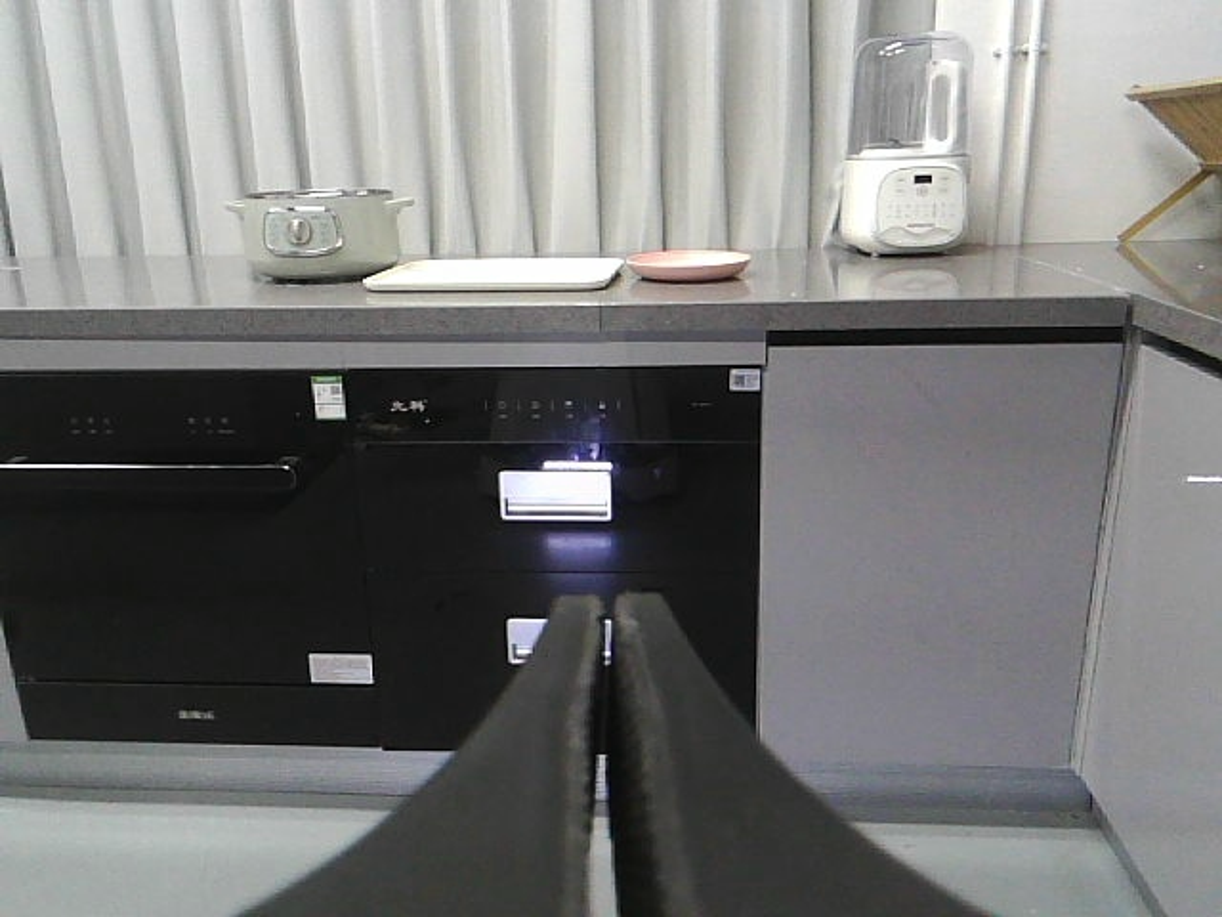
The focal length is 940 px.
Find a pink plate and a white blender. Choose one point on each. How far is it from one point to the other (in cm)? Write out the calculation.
Pink plate: pixel (688, 264), depth ~ 152.6 cm
White blender: pixel (909, 153), depth ~ 162.3 cm
Offset across the image ~ 43.7 cm
Depth offset = 162.3 - 152.6 = 9.7 cm
Total distance = sqrt(offset across the image**2 + depth offset**2) = sqrt(43.7**2 + 9.7**2) = 44.8 cm
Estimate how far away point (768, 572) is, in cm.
139.0
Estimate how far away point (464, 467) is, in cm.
137.8
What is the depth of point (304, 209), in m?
1.467
